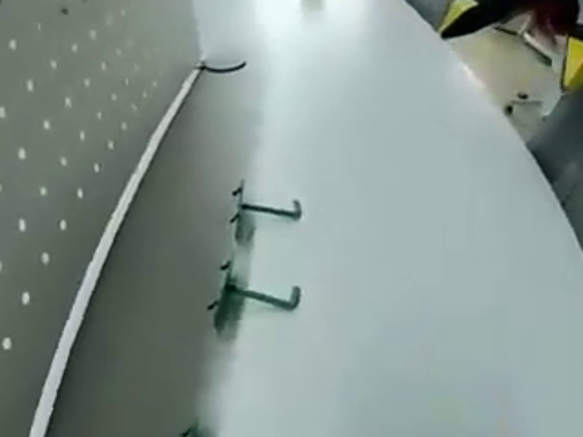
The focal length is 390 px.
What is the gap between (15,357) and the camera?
141 millimetres

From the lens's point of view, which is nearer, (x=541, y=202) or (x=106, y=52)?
(x=106, y=52)

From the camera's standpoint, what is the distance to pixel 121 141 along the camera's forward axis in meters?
0.263

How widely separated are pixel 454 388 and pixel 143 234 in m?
0.215

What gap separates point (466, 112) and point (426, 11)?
0.709m

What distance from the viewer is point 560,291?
0.215 metres

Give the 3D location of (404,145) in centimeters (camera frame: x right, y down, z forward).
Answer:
(9.8, -6.6, 32.3)

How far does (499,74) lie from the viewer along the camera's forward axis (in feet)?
7.816

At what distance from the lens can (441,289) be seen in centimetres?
21.7

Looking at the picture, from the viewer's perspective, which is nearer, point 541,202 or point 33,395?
point 33,395

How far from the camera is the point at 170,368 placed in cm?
18.1

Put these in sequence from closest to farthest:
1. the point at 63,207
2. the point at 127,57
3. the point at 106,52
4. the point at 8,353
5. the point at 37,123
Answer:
the point at 8,353, the point at 37,123, the point at 63,207, the point at 106,52, the point at 127,57

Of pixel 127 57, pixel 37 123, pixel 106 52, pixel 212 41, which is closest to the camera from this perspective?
pixel 37 123

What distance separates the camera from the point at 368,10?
2.234ft

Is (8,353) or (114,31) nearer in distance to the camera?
(8,353)

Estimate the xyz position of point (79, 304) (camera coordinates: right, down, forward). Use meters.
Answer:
(-0.128, 0.048, 0.204)

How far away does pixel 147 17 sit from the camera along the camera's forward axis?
292 mm

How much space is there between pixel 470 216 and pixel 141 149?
0.260m

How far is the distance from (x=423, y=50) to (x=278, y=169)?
0.371 meters

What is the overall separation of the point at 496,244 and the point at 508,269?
2.2 cm

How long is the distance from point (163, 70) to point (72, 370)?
0.923ft

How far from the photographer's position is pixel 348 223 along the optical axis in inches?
10.03

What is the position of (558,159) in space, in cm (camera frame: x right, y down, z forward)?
(26.1, -7.2, 31.3)
